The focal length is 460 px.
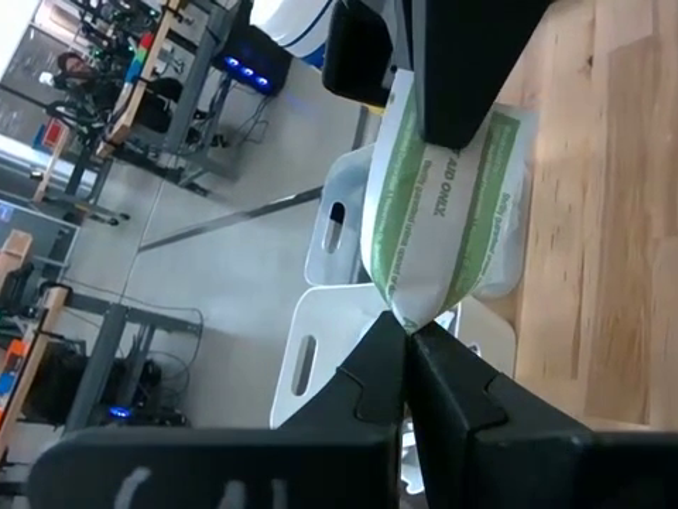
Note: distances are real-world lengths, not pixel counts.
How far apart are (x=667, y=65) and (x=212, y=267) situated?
3154 millimetres

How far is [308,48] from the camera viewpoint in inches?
15.78

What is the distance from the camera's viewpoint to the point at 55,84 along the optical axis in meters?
3.369

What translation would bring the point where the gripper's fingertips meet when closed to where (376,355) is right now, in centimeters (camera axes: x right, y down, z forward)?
(-1.1, -0.2, -2.9)

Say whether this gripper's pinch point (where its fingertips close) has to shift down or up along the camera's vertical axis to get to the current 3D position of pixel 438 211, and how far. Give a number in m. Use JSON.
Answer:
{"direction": "up", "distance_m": 0.029}

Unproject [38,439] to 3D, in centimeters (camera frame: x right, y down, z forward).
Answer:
(-186.2, 114.9, 295.1)

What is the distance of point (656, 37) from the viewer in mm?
325

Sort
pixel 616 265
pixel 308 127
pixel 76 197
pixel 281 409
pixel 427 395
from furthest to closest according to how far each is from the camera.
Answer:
pixel 76 197, pixel 308 127, pixel 281 409, pixel 616 265, pixel 427 395

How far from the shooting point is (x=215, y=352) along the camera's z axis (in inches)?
108.64

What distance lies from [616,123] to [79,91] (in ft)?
12.310

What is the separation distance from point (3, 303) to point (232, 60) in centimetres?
206.9

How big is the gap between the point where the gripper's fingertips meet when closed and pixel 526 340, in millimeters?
257

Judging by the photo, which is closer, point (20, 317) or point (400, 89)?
point (400, 89)

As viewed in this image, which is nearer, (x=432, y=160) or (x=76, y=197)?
(x=432, y=160)

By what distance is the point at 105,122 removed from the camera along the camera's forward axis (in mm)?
3276

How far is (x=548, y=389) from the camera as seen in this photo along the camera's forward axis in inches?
11.98

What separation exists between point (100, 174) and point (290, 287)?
11.603 feet

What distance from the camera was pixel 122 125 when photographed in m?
2.966

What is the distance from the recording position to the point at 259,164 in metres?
3.213

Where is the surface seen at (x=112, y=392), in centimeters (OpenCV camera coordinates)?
(-130.3, 79.7, 271.8)

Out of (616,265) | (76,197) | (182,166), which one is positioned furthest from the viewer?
(76,197)

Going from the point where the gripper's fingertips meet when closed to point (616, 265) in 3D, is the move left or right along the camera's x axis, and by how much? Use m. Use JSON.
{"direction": "right", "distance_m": 0.170}

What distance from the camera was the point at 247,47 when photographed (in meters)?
3.211

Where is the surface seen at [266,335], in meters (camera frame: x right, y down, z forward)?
(-0.366, 0.416, 2.368)

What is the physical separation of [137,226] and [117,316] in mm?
2477

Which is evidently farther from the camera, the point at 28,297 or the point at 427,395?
the point at 28,297

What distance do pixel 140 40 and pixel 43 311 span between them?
188.4 cm
